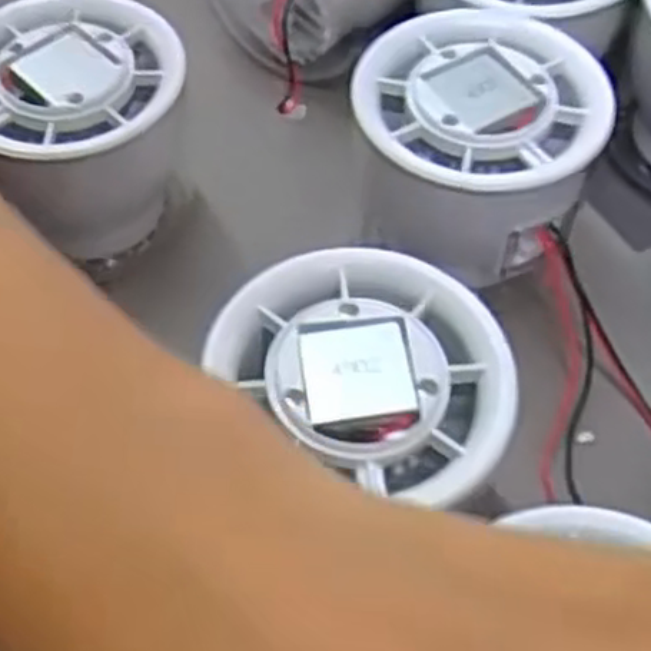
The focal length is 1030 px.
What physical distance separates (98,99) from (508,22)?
0.101 m

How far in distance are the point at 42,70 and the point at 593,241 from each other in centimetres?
14.6

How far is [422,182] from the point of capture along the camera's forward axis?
22.4 cm

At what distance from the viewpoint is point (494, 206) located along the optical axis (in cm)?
22.3

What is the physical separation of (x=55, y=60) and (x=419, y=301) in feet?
0.352

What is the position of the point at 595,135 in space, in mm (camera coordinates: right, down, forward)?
(59, -42, 227)

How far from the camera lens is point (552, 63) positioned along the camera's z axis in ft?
0.787

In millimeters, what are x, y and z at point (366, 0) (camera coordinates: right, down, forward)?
(11, -88, 272)

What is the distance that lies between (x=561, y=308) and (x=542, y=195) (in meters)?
0.042

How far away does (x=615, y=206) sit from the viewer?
0.274 metres

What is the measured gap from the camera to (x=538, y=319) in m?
0.256

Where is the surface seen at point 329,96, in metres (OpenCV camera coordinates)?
(0.001, -0.069, 0.307)

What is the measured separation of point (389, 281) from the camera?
0.206 meters

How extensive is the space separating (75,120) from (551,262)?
119 mm

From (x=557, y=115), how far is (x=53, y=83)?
0.379 ft

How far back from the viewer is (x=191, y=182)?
28.7 centimetres

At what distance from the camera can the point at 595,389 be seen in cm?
25.2

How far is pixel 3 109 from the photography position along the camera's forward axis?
23.1 centimetres
